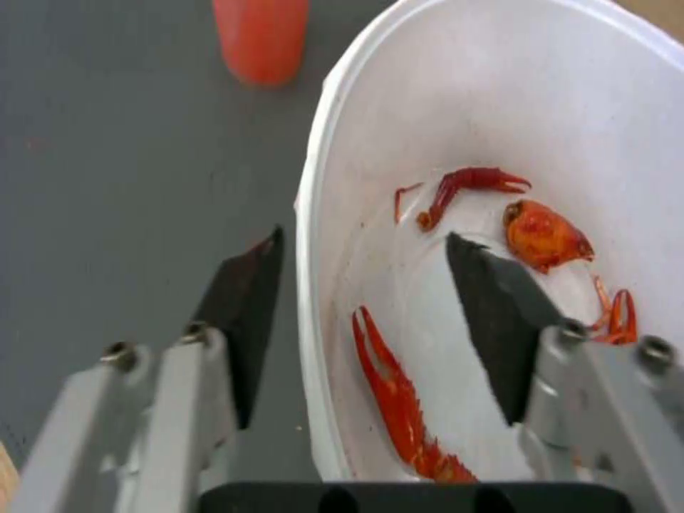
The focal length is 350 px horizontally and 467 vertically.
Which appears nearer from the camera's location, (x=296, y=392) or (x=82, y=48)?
(x=296, y=392)

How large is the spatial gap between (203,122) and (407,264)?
14.2 centimetres

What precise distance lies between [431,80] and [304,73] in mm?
99

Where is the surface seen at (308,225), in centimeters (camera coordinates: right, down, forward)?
(-1.0, -0.7, 10.1)

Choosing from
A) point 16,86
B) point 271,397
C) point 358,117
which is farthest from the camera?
point 16,86

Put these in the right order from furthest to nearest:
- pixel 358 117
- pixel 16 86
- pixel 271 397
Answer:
pixel 16 86
pixel 271 397
pixel 358 117

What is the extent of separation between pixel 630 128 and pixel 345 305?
0.573 ft

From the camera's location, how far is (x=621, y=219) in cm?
20.4

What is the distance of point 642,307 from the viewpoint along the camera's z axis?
7.98 inches

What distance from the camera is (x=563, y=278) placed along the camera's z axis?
0.221 meters

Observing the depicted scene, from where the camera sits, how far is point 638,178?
0.195m

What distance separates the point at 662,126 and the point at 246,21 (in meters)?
0.231

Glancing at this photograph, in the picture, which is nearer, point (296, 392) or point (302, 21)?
point (296, 392)

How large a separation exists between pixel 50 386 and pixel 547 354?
7.83 inches

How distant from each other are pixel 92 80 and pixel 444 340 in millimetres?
242

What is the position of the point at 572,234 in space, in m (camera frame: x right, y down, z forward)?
(0.137, -0.010, 0.206)

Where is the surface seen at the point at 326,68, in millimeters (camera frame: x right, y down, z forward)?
(-12, -102, 248)

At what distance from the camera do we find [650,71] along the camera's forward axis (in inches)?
6.98

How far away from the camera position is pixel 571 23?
6.94 inches

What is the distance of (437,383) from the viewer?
189 mm

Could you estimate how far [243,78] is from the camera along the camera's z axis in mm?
229

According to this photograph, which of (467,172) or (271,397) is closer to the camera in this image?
(271,397)

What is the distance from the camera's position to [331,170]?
13.0 centimetres
